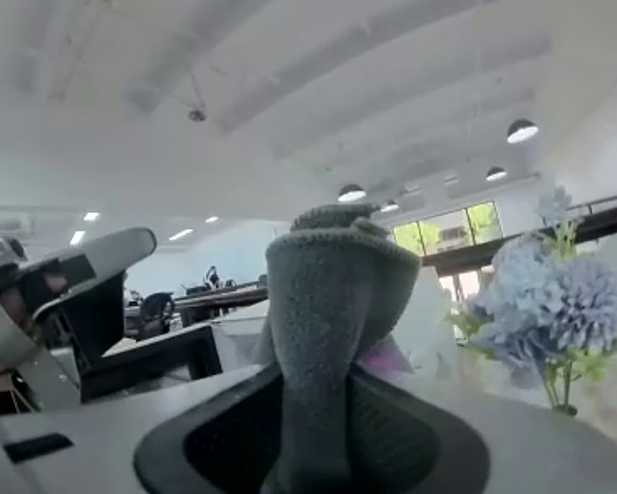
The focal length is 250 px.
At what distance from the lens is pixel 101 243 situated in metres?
0.15

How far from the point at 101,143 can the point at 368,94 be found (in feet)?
12.94

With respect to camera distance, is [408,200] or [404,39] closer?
[404,39]

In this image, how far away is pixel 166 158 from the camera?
3.40 m

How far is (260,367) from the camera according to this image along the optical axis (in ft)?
0.31

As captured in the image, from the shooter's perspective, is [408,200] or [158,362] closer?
[158,362]

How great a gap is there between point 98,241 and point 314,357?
0.17 metres

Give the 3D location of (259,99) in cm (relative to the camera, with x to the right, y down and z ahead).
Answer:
(-73.5, -217.4, 335.9)

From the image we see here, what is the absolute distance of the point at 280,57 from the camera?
8.809ft

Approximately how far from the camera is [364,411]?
8.1 centimetres

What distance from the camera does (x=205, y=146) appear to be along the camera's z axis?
12.293ft

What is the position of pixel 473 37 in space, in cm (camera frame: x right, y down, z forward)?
(220.9, -279.9, 239.0)

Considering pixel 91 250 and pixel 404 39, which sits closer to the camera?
pixel 91 250

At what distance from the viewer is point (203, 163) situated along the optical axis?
3867 mm

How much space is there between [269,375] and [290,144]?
4954mm

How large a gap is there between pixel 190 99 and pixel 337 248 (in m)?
3.61

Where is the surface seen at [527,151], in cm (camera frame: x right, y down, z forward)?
(509.5, -220.1, 453.2)

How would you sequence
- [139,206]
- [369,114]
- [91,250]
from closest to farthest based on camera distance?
[91,250] → [139,206] → [369,114]

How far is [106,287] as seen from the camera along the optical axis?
157 mm

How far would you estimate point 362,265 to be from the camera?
88mm

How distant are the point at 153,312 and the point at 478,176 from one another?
6940mm

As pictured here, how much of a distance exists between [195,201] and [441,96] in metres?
4.59

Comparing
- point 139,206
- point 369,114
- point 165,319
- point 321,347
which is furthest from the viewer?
point 369,114
